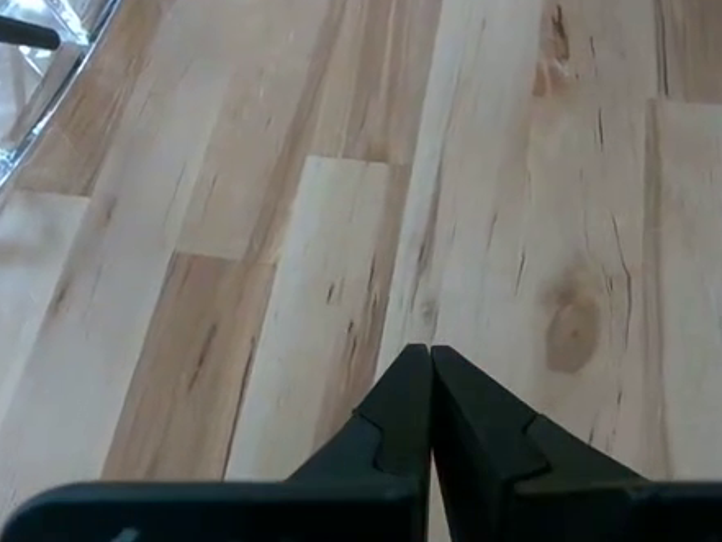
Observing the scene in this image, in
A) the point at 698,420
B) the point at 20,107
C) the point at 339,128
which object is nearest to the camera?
the point at 698,420

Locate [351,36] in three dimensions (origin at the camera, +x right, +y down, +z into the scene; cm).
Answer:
(-0.4, -10.5, 24.1)

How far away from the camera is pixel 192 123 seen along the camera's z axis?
23.5 centimetres

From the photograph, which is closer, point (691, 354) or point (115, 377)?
point (691, 354)

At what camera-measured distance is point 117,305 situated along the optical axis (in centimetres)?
20.7

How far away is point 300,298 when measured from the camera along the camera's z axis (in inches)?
7.78

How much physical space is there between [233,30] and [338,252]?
12.7 cm

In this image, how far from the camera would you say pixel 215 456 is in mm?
181

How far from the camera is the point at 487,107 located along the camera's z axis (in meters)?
0.217

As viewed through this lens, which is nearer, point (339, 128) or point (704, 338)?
point (704, 338)

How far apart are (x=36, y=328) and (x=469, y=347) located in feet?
0.538

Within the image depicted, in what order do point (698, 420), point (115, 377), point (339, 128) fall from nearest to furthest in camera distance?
point (698, 420) < point (115, 377) < point (339, 128)

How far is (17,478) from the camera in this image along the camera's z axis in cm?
18.7

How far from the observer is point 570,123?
0.685ft

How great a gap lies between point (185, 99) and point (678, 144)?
20.6 centimetres

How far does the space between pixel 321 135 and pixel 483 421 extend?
0.173m

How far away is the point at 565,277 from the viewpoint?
0.186m

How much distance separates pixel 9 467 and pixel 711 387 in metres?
0.241

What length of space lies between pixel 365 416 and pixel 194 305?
0.144 m

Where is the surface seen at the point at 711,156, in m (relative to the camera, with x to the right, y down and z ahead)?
(0.134, -0.044, 0.195)

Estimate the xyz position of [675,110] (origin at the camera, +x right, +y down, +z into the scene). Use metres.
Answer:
(0.125, -0.064, 0.204)

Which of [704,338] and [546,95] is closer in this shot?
[704,338]

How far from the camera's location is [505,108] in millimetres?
216
